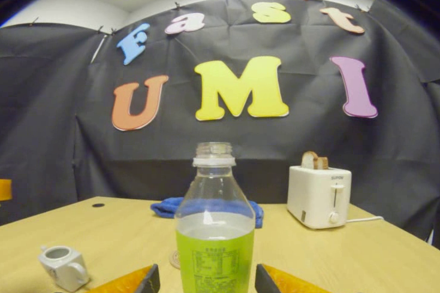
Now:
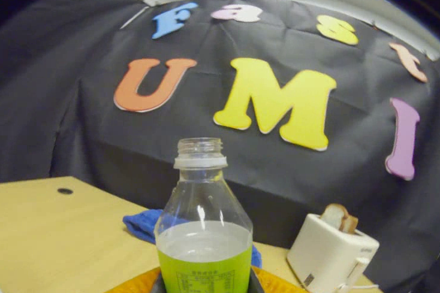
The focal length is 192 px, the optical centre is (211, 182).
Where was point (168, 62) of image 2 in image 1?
[146, 82]
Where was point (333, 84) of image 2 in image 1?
[278, 61]
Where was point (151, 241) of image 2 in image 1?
[173, 219]
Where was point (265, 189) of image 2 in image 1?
[252, 158]
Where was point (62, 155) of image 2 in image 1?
[83, 182]
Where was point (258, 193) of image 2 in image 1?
[246, 162]
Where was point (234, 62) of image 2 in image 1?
[197, 68]
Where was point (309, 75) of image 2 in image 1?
[257, 61]
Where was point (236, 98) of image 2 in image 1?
[207, 96]
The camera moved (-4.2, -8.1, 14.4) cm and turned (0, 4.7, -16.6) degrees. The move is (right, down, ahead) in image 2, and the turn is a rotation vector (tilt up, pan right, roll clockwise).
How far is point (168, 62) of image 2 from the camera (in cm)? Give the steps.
In image 1: (146, 82)
Lens distortion: too large to triangulate
Depth ≈ 63.0 cm
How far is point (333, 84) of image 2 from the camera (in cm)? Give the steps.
In image 1: (278, 61)
Lens distortion: too large to triangulate
Depth ≈ 46.3 cm
